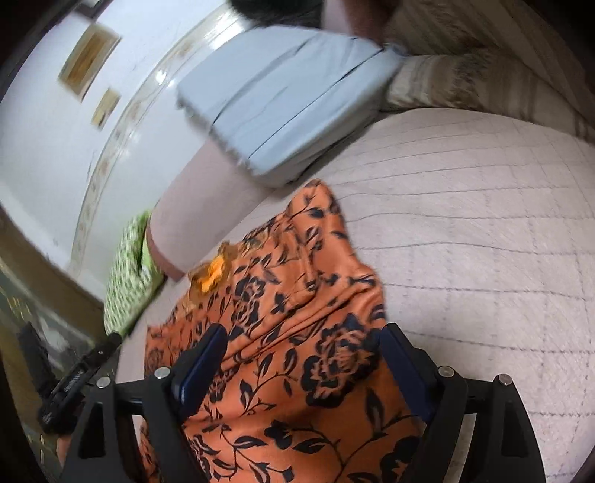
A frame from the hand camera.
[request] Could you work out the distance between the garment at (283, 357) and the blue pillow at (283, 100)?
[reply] 0.391 metres
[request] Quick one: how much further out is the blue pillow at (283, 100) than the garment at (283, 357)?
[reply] 0.137 metres
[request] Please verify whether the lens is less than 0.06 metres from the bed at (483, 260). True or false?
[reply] False
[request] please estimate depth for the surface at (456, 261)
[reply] 0.121 metres
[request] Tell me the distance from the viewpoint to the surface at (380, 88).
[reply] 0.307 metres
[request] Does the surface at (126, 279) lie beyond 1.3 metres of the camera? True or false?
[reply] False
